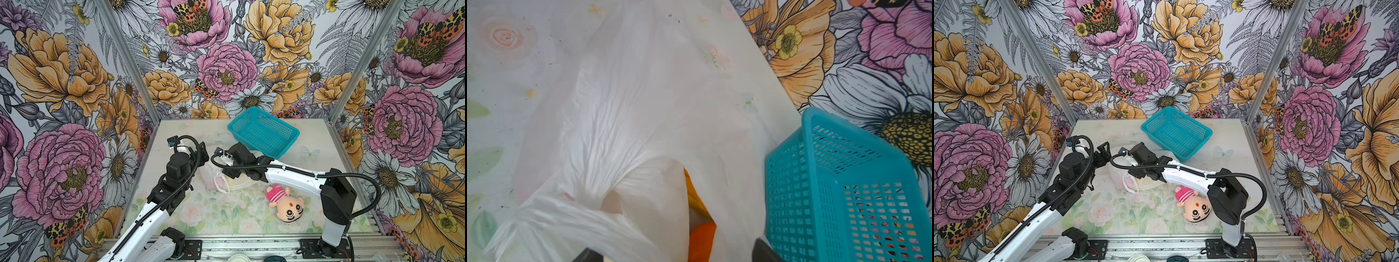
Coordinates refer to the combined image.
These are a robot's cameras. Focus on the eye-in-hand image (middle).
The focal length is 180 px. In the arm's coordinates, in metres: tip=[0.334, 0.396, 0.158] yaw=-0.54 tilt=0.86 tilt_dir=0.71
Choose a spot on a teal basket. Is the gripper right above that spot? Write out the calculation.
Teal basket: pixel (841, 199)
Where the gripper would land: (636, 230)
Offset right in the image ~ 0.414 m
Offset up in the image ~ 0.042 m
Image right, in the arm's axes = (cos(yaw), sin(yaw)) = (cos(-0.54), sin(-0.54)) = (0.858, -0.514)
Image up, in the arm's axes = (-sin(yaw), cos(yaw)) = (0.514, 0.858)
Move = offset right * image right + offset up * image up = 0.414 * (0.858, -0.514) + 0.042 * (0.514, 0.858) = (0.377, -0.177) m
Goal = tip + move = (0.334, 0.396) + (0.377, -0.177) = (0.711, 0.219) m
Distance to move = sqrt(0.377**2 + (-0.177)**2) = 0.416 m
Lined up (within 0.02 m)? 0.416 >= 0.02, so no
